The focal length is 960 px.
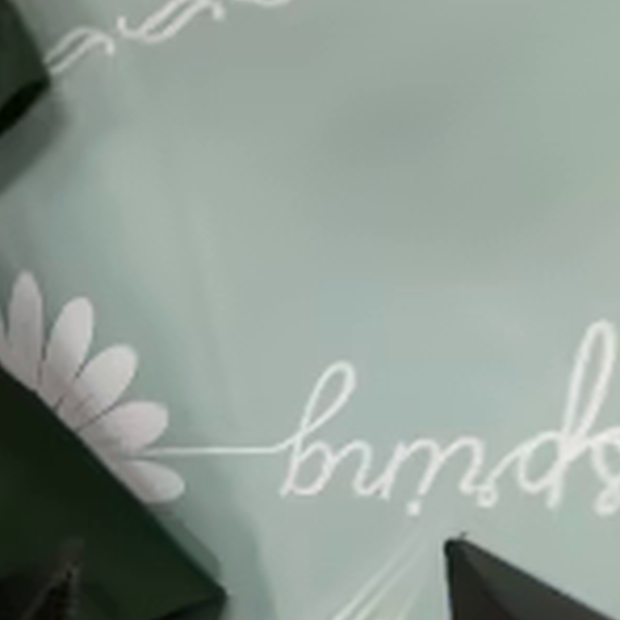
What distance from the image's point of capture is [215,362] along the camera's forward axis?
272 mm

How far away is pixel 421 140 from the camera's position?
229 millimetres

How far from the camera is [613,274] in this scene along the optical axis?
21.7 centimetres

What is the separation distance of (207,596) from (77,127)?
0.138 metres

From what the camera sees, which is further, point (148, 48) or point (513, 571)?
point (148, 48)

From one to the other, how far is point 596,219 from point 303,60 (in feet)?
0.258

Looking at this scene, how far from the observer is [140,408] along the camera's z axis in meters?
0.288

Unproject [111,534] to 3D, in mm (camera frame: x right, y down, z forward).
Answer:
(-56, 64, 266)

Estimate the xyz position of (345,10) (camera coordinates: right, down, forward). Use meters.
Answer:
(0.008, -0.069, 0.229)

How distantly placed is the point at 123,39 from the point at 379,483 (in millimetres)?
137

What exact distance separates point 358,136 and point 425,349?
55 mm

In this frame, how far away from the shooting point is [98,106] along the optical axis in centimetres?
26.7

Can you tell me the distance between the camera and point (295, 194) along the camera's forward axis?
247 millimetres

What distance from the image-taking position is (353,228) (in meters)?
0.242

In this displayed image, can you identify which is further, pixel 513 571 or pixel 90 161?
pixel 90 161

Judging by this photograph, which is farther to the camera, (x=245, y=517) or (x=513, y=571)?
(x=245, y=517)

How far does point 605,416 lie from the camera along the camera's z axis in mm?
225

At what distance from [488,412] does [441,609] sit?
2.31 inches

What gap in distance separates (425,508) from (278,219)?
8.6 centimetres

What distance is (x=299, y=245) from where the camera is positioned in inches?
9.84

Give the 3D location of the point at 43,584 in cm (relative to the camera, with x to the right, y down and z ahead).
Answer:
(-4.6, 4.8, 16.1)
